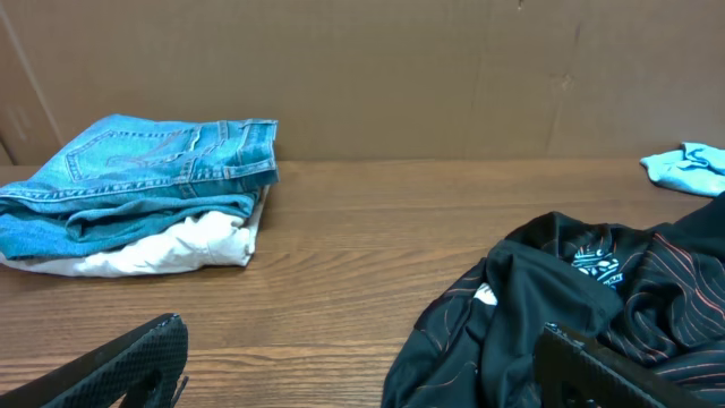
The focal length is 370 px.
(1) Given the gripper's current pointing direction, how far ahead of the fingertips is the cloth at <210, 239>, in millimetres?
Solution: 229
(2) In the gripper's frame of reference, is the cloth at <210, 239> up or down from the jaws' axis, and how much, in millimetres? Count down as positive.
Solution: 111
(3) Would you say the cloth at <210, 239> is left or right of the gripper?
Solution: left
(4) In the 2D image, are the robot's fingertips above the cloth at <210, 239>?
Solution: no
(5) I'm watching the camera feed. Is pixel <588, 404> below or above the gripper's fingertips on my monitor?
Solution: below
